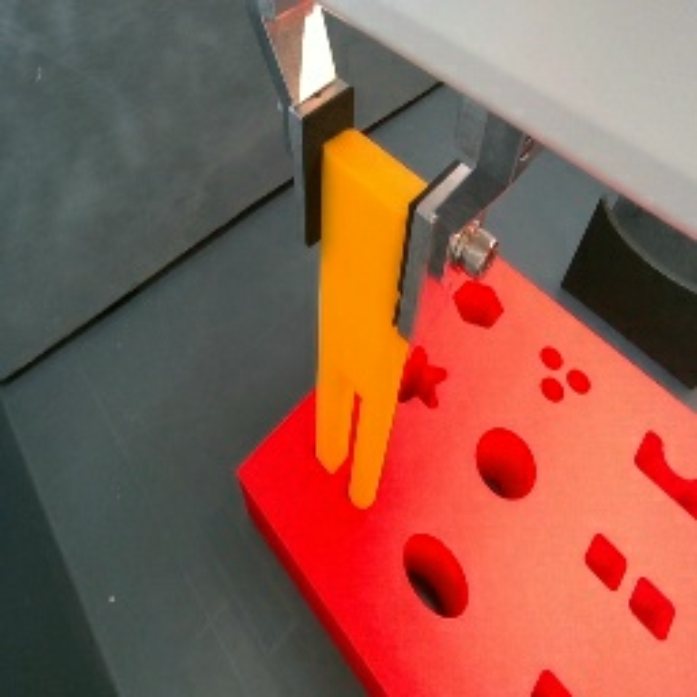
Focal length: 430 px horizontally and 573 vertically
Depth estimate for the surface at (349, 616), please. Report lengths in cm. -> roughly 21.2 centimetres
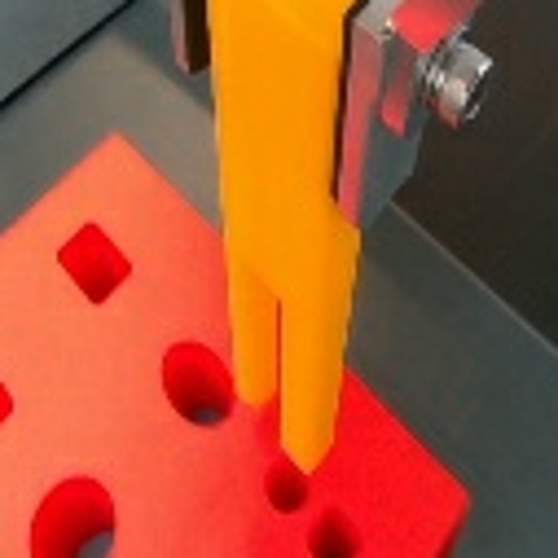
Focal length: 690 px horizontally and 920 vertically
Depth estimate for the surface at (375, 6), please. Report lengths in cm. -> roughly 10.8 centimetres
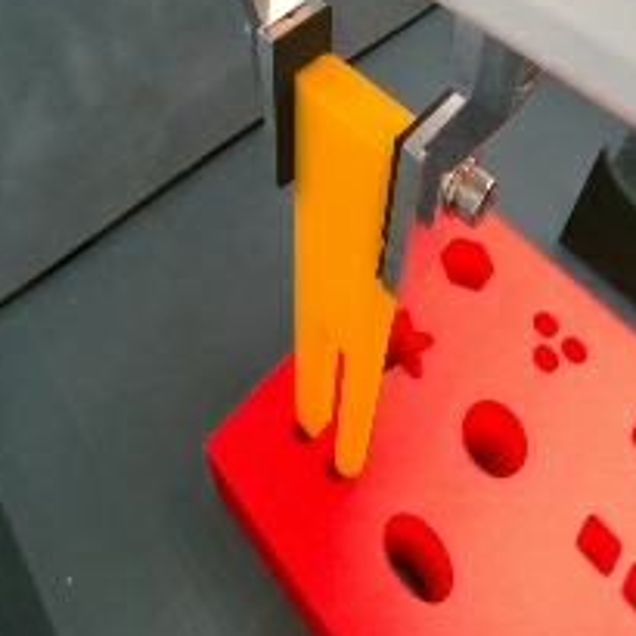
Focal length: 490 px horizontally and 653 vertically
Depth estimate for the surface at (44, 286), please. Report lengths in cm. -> roughly 36.5 centimetres
